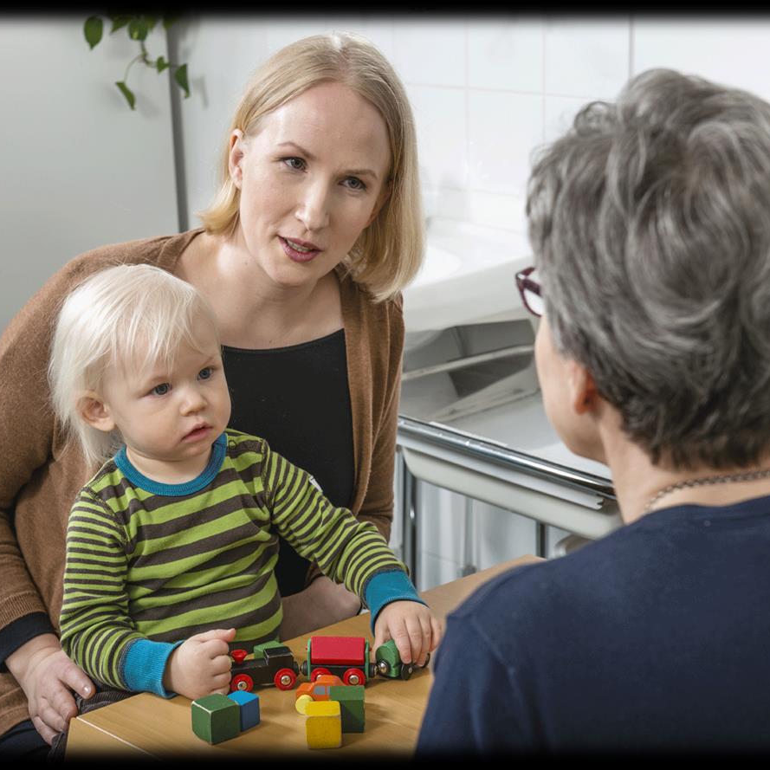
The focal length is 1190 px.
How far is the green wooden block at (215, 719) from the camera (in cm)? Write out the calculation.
Edges: (190, 719), (241, 719)
Physical size: about 4.8 cm
Size in pixels = 241 - 190 = 51 px
Distance = focal length * physical size / size in pixels = 1190 * 4.8 / 51 = 112.0 cm
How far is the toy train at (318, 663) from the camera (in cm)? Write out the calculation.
Edges: (230, 681), (421, 669)
Physical size: about 20.3 cm
Size in pixels = sqrt((421 - 230)^2 + (681 - 669)^2) = 191 px
Distance = focal length * physical size / size in pixels = 1190 * 20.3 / 191 = 126.5 cm
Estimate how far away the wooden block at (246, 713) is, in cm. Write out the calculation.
Edges: (236, 691), (250, 729)
Physical size: about 4.1 cm
Size in pixels = sqrt((250 - 236)^2 + (729 - 691)^2) = 40 px
Distance = focal length * physical size / size in pixels = 1190 * 4.1 / 40 = 122.0 cm
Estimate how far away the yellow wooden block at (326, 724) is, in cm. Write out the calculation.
Edges: (323, 700), (323, 749)
Physical size: about 4.7 cm
Size in pixels = 749 - 700 = 49 px
Distance = focal length * physical size / size in pixels = 1190 * 4.7 / 49 = 114.1 cm
